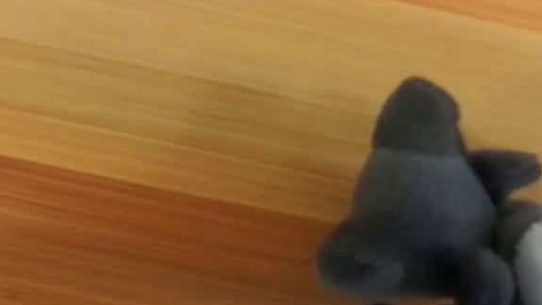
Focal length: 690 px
### Range to the grey plush toy at (422, 199)? [m] Format: JSON
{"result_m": 0.133}

### What depth does the camera see the surface at (510, 301) at? [m] Format: JSON
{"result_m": 0.124}

### Distance of the surface at (115, 197) from the lens? [m] Format: JSON
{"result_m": 0.193}

### How far apart are the surface at (1, 224) and the grey plush toy at (422, 199) in real space, point to point? [m] Format: JSON
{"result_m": 0.121}

